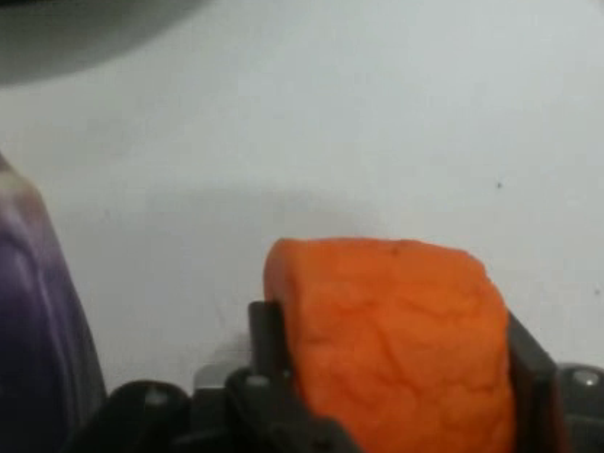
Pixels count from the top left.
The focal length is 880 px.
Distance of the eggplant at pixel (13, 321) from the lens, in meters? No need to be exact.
Around 0.20 meters
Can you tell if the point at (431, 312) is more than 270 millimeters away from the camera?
No
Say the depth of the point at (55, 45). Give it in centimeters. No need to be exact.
Around 24 centimeters
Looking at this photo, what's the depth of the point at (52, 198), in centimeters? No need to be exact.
Around 23 centimeters
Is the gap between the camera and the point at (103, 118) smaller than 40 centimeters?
Yes
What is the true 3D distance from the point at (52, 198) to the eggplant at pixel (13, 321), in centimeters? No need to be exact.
Around 4 centimeters
